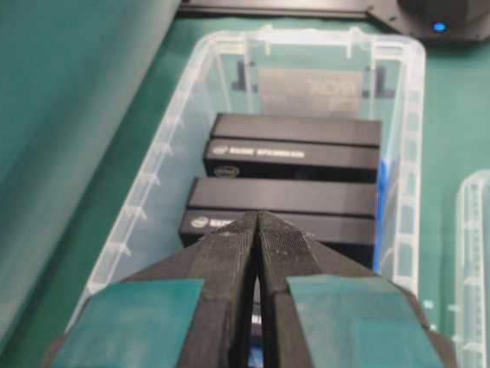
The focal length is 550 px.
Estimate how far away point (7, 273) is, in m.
0.499
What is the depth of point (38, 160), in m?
0.526
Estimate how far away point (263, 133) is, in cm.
47.9
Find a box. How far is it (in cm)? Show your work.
Location: (245, 159)
Edges: (204, 157), (377, 163)
Apparent size = sqrt((377 - 204)^2 + (163 - 157)^2) = 173 px
Real size: about 14.3 cm
Depth = focal length * real size / apparent size = 550 * 14.3 / 173 = 45.5 cm
